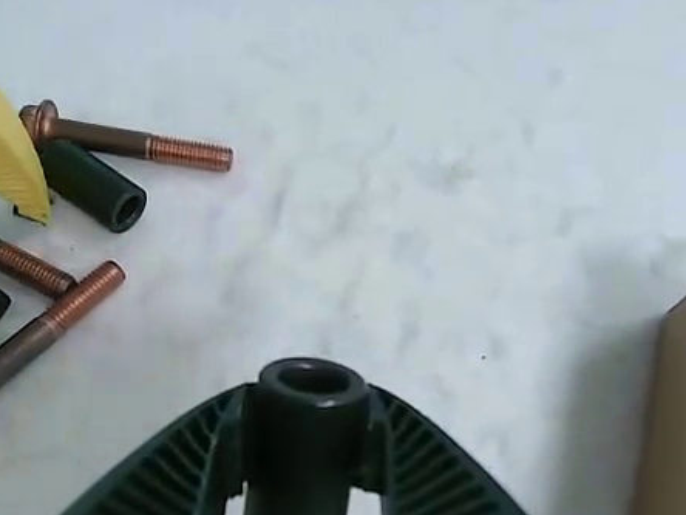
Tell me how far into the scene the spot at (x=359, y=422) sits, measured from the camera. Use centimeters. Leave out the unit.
12.0
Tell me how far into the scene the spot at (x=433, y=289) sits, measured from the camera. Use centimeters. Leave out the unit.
24.1
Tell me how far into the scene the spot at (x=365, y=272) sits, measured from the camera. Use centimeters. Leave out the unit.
24.2
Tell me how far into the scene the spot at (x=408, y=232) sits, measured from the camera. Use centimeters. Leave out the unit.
25.0
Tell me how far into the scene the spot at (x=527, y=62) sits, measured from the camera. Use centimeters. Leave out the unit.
28.9
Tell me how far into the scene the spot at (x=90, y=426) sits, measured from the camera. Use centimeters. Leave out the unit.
21.3
